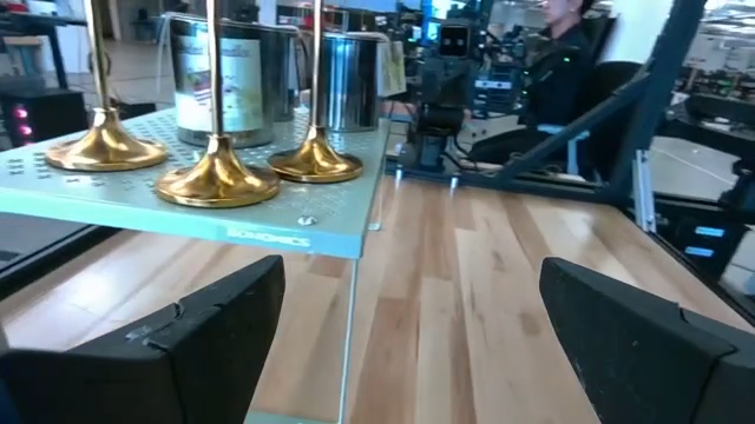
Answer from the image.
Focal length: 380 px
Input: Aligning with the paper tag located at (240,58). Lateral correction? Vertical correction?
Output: 11.3 cm left, 6.8 cm up
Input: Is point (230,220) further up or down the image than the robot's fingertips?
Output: up
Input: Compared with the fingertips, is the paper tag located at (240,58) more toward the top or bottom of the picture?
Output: top
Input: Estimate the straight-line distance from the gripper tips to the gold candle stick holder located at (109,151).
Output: approx. 22.2 cm
